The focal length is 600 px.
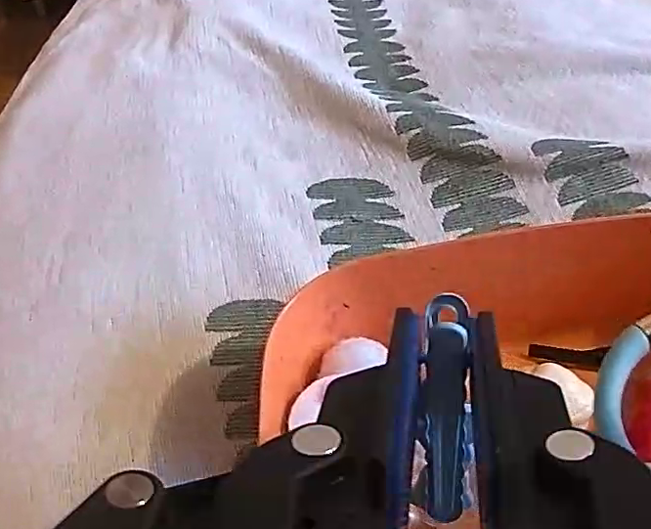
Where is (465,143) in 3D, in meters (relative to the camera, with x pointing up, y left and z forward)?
(0.065, -0.075, 0.312)

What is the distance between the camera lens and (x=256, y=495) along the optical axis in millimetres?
73

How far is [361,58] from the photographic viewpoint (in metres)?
0.400

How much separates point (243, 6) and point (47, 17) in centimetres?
122.9

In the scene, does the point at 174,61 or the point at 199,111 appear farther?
the point at 174,61

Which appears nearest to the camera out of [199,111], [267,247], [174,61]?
[267,247]

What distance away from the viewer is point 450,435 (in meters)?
0.108

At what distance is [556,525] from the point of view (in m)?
0.068

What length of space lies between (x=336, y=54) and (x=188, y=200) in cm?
16.7

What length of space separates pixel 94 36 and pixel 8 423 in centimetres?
33.8

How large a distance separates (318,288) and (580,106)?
0.758ft

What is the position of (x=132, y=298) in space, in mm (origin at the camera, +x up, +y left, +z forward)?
(-18, 90, 273)

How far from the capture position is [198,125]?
1.141ft

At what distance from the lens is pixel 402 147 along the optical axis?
32.8 centimetres

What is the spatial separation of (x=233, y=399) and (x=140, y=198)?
12.9 centimetres

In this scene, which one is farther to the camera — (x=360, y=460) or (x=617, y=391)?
(x=617, y=391)

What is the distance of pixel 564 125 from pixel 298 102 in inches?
6.35

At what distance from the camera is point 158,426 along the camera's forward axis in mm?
233

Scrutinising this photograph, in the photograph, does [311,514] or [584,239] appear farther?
[584,239]

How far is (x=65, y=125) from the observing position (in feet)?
1.205

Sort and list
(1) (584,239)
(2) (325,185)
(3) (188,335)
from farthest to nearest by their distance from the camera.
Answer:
1. (2) (325,185)
2. (3) (188,335)
3. (1) (584,239)

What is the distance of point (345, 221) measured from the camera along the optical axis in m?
0.305

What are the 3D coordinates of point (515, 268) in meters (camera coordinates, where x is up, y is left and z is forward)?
(-0.002, -0.068, 0.211)
